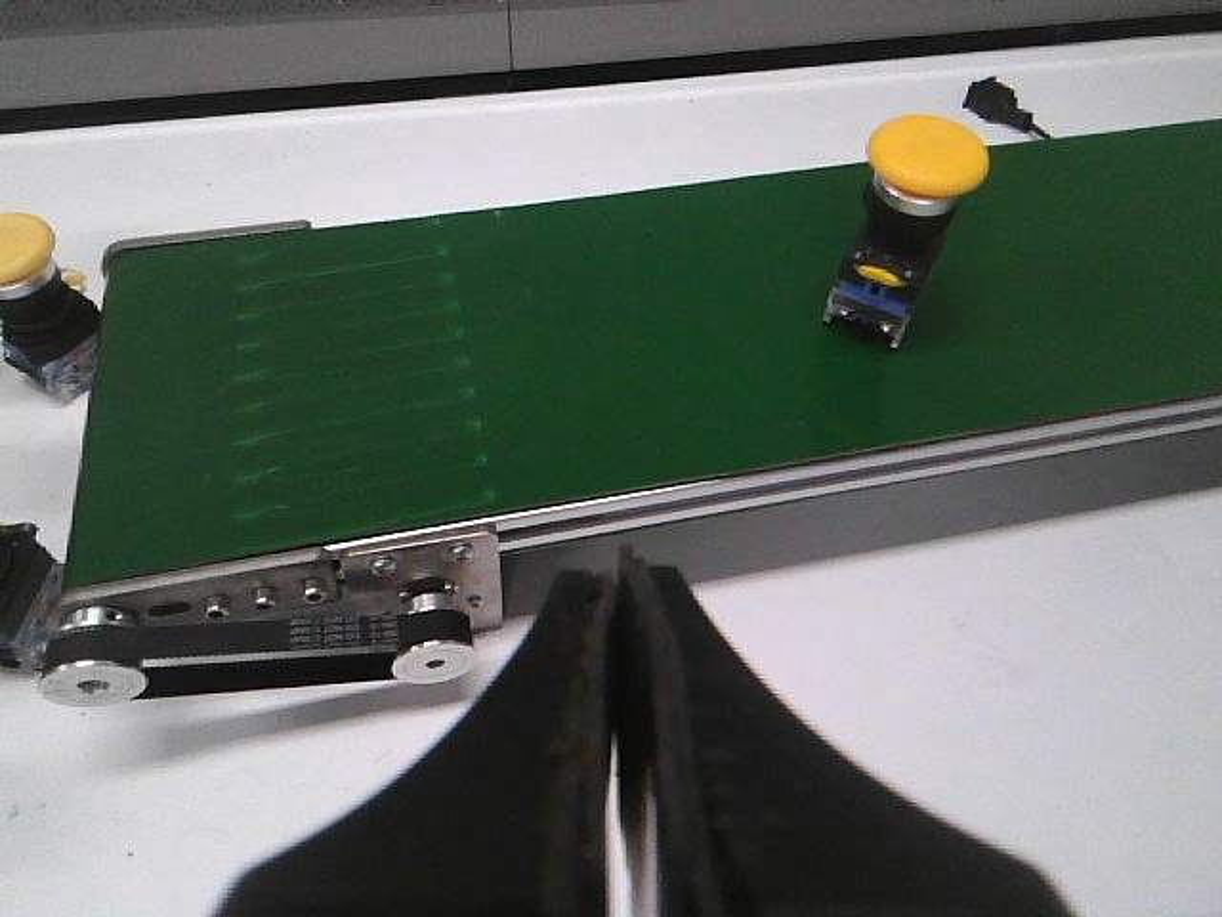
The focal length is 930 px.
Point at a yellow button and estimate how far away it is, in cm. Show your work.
Position in the image: (930, 157)
Edge pixels: (869, 156), (988, 156)
Size in pixels = 988 − 869 = 119 px
Physical size ≈ 3.6 cm
Distance = focal length × physical size / size in pixels = 930 × 3.6 / 119 = 28.1 cm
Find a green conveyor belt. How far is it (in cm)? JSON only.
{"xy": [312, 386], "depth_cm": 33.1}
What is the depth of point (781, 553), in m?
0.368
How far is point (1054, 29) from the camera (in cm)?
62.0
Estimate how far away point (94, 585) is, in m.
0.280
